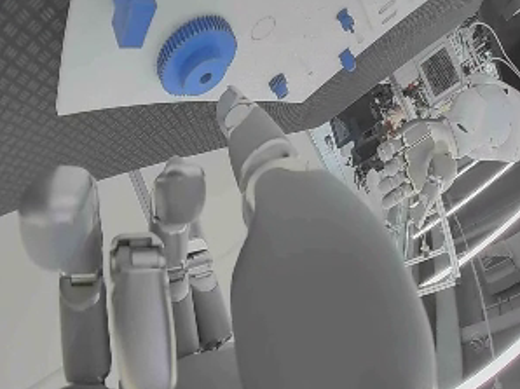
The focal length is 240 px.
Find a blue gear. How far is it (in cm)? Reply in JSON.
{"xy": [196, 56], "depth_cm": 14.5}
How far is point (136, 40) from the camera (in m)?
0.095
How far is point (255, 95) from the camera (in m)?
0.296
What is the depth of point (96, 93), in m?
0.143
